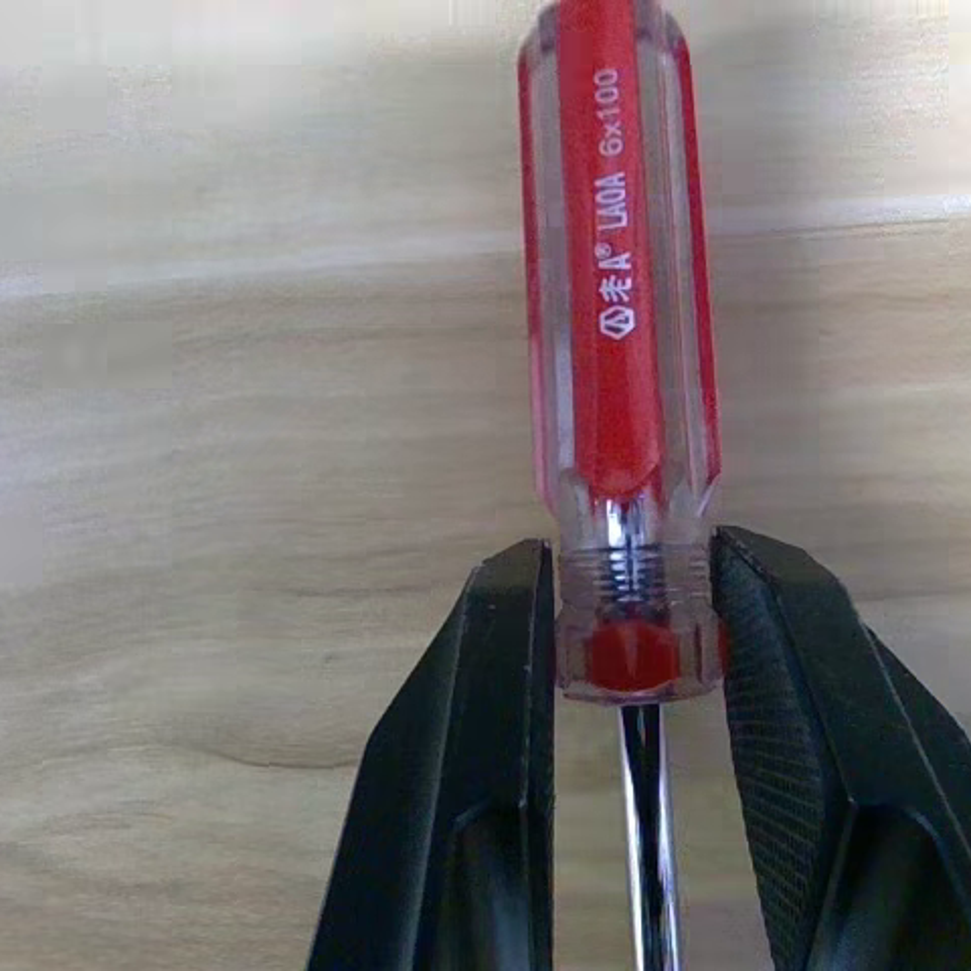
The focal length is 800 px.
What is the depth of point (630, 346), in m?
0.089
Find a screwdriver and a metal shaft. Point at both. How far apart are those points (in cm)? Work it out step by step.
Screwdriver: pixel (622, 338), depth ≈ 8.9 cm
Metal shaft: pixel (648, 804), depth ≈ 9.2 cm
Difference in the image plane ≈ 5.4 cm
Depth difference = 9.2 − 8.9 = 0.3 cm
Distance = √(difference in the image plane² + depth difference²) = √(5.4² + 0.3²) = 5.4 cm
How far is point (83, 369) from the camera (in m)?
0.117
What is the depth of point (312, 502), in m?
0.112
